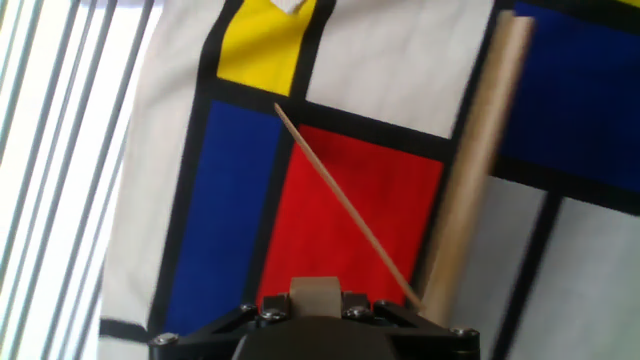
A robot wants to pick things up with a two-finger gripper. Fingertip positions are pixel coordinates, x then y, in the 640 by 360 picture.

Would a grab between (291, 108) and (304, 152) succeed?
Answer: No

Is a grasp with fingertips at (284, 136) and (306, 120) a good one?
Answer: Yes

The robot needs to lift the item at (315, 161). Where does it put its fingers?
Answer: [[291, 145], [312, 130]]

